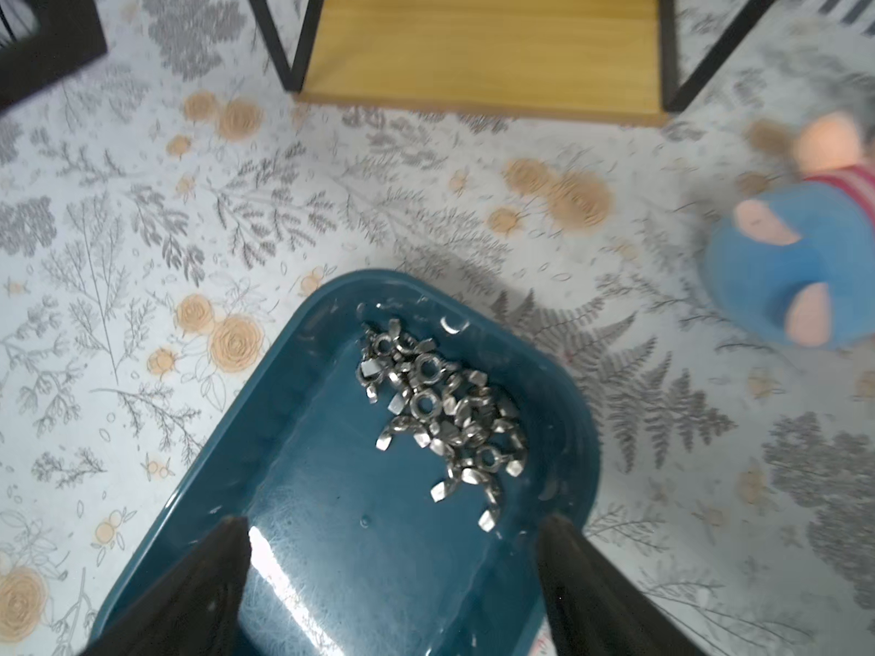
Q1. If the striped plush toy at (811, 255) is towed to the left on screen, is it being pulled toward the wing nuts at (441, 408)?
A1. Yes

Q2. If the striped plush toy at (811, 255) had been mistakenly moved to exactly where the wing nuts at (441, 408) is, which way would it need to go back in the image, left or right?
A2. Right

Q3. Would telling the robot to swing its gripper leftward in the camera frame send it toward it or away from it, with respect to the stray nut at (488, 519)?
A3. Away from it

